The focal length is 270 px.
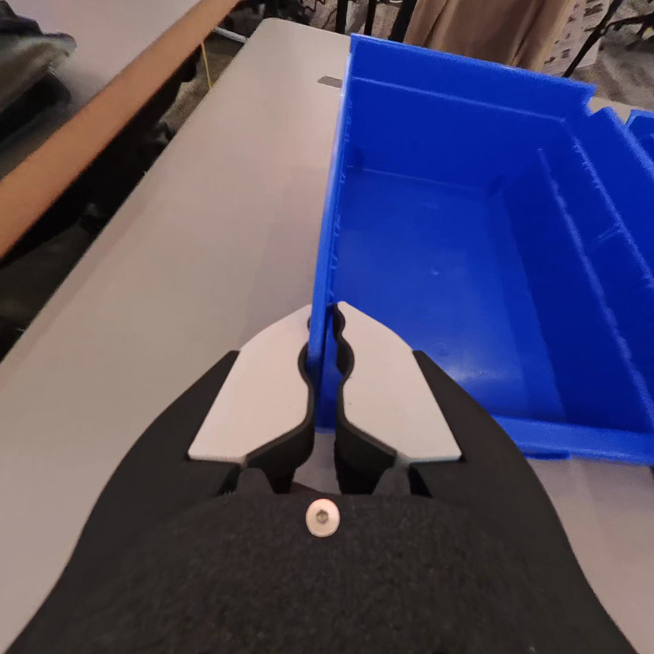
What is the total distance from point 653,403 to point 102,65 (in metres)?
0.496

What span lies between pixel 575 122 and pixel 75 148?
42.1cm

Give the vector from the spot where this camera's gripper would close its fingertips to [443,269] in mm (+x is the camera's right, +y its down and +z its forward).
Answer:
(109, -44, 111)

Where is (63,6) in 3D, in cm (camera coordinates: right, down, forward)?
(-28.3, -34.4, 29.4)

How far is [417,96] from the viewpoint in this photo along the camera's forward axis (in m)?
0.246

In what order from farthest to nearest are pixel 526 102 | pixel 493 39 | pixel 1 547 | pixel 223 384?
1. pixel 493 39
2. pixel 526 102
3. pixel 1 547
4. pixel 223 384

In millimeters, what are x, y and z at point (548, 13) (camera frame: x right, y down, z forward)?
(874, -1234, 1081)

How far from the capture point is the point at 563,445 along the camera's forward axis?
142 mm

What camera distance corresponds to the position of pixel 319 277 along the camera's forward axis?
0.119m

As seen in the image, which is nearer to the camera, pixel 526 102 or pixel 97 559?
pixel 97 559

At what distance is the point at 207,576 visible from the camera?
0.138 feet

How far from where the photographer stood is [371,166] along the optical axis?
30.3cm

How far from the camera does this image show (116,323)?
19.6cm

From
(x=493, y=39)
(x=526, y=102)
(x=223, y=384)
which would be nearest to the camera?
(x=223, y=384)

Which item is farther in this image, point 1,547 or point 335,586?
point 1,547

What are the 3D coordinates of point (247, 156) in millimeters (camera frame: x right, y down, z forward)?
(-85, -184, 295)

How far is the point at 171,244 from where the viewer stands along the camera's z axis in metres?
0.232

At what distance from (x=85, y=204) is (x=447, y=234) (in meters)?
0.341

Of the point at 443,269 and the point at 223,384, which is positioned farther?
the point at 443,269

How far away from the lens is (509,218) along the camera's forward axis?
0.293 meters

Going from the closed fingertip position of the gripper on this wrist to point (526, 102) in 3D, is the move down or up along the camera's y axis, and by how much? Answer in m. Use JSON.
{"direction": "up", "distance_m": 0.187}

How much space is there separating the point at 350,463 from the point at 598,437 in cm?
15.7

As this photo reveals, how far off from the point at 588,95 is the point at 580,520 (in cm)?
32.8

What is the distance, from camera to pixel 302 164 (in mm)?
301

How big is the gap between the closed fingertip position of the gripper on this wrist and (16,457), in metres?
0.192

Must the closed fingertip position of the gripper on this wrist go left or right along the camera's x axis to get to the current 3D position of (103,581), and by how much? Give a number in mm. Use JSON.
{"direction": "left", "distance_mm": 33}

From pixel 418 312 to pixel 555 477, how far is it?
0.479 ft
